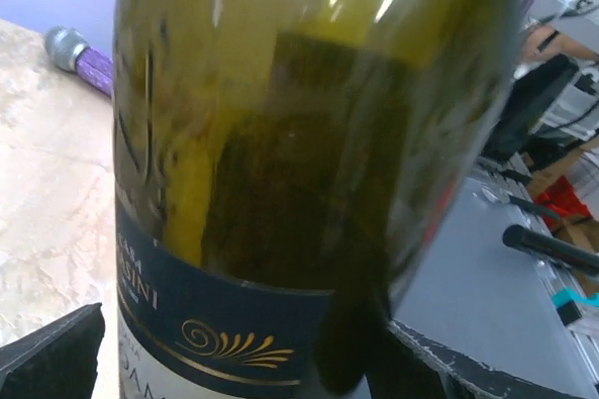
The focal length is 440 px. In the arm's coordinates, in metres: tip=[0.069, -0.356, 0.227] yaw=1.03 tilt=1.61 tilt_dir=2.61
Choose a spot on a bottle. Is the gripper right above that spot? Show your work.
Bottle: at (307, 108)
Where the gripper would land: below the picture
Offset right in the picture ≈ -0.016 m
Offset up in the picture ≈ -0.026 m, after correcting for the viewing angle (in raw pixels, the point is above the landing spot)
Picture right, in the arm's axes = (cos(yaw), sin(yaw)) = (cos(1.03), sin(1.03)) = (0.515, 0.857)
Picture up, in the arm's axes = (-sin(yaw), cos(yaw)) = (-0.857, 0.515)
Move = offset right × picture right + offset up × picture up = -0.016 × (0.515, 0.857) + (-0.026) × (-0.857, 0.515) = (0.014, -0.027) m
Goal = tip + move = (0.069, -0.356) + (0.014, -0.027) = (0.083, -0.383) m
Length of the move = √(0.014² + (-0.027)²) = 0.030 m
Lined up (within 0.02 m)? 0.030 ≥ 0.02, so no
